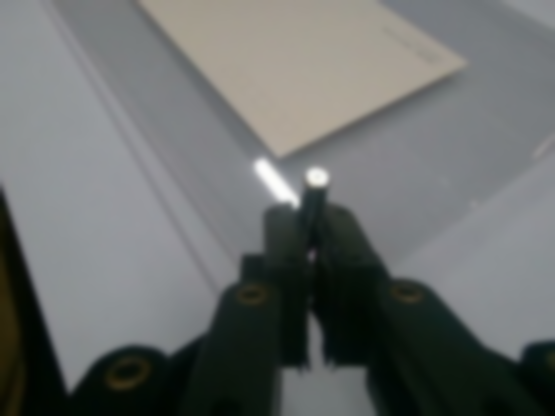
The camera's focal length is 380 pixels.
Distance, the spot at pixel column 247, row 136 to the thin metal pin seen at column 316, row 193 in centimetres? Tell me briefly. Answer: Best guess: 11.1 cm.
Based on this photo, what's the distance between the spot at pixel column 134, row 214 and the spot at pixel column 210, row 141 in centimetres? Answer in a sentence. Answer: It's about 5.4 cm.
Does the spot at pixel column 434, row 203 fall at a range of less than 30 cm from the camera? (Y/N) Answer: Y
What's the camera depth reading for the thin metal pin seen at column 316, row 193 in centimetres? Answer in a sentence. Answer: I'd say 9.4 cm.
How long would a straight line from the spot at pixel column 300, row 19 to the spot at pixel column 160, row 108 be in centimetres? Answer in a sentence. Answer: It comes to 11.7 cm.
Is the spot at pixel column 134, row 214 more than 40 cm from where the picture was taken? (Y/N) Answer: N
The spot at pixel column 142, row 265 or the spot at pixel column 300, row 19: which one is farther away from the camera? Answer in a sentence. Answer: My answer is the spot at pixel column 300, row 19.
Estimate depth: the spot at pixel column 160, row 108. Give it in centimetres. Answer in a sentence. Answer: I'd say 20.4 cm.
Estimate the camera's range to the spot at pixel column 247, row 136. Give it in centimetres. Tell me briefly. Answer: 19.6 cm, roughly.
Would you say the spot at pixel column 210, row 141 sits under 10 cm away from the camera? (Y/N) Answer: N
